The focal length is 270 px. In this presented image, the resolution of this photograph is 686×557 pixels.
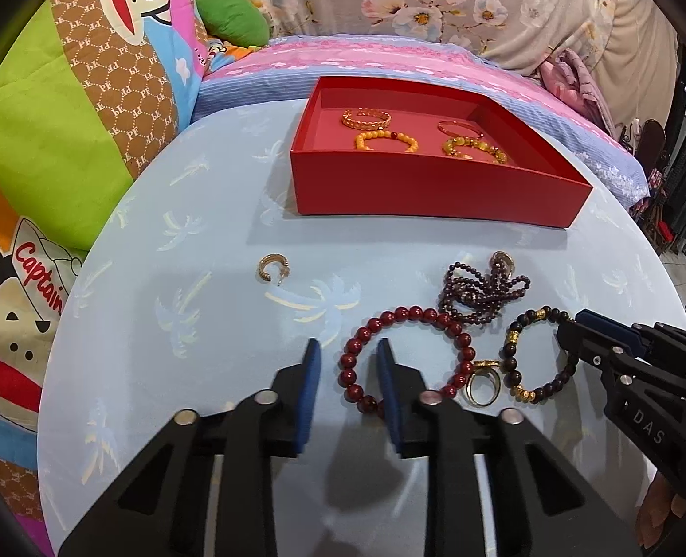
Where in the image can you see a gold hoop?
(503, 260)

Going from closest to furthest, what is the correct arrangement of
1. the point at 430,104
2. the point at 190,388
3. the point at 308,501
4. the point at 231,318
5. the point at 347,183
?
the point at 308,501 < the point at 190,388 < the point at 231,318 < the point at 347,183 < the point at 430,104

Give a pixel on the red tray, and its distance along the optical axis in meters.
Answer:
(436, 191), 0.163 meters

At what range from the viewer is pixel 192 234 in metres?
0.17

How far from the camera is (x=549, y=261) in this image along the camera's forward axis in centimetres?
16.3

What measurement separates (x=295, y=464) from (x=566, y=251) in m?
0.24

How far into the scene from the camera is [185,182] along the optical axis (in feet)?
0.70

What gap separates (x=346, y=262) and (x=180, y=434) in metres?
0.13

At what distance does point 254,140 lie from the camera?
0.862 feet

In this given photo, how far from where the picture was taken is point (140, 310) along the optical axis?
135mm

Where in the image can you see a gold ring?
[483,382]

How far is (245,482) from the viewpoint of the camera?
4.5 cm

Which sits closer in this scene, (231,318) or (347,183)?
(231,318)

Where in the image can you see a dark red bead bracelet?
[418,315]

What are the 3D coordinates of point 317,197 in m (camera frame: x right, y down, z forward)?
(-0.017, -0.052, 0.169)

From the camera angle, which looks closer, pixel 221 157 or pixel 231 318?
pixel 231 318

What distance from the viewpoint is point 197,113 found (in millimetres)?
387

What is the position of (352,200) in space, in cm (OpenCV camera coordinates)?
(0.6, -5.0, 17.1)

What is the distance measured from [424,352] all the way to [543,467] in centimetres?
8.5

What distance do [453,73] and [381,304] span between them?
620mm

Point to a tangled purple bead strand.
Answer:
(480,293)

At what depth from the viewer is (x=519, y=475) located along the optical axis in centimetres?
4.2
